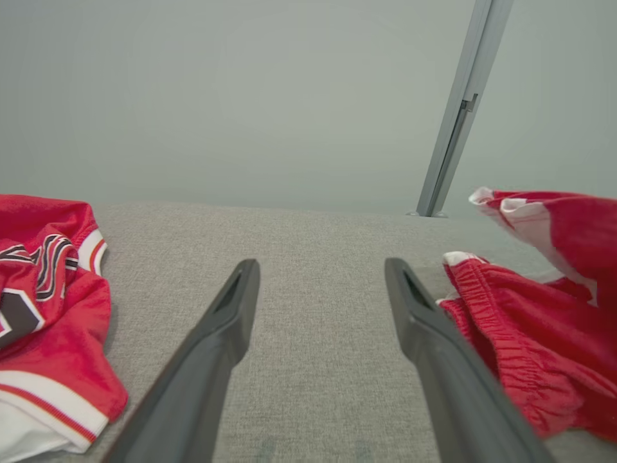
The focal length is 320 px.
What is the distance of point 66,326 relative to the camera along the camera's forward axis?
0.185 metres

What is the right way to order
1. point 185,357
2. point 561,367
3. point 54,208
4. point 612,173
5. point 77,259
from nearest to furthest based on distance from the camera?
point 185,357 → point 561,367 → point 77,259 → point 54,208 → point 612,173

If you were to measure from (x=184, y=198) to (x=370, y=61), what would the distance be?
1.516 feet

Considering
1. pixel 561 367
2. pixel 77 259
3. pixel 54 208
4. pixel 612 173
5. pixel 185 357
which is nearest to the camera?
pixel 185 357

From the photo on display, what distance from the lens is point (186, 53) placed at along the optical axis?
0.567m

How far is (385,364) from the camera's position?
198mm

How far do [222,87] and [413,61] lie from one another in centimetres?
35.3

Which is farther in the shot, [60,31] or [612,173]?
[612,173]

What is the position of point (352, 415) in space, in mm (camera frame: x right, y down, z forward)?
(24, 102, 169)

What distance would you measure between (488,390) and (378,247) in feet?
0.901

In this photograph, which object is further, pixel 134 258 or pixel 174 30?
pixel 174 30

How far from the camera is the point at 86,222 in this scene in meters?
0.281

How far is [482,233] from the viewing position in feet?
1.254

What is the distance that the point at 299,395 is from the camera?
0.586 feet

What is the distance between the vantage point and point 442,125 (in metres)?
0.640

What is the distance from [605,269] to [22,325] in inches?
12.71

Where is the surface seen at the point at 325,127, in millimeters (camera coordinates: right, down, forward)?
(35, -207, 635)

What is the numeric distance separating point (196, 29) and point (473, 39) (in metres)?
0.490

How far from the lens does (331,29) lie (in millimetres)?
553

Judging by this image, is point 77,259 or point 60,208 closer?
point 77,259

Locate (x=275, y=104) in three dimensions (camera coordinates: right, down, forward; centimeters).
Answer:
(-6.1, -24.0, 61.3)

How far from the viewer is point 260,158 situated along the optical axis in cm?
66.4

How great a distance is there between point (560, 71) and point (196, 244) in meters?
0.743
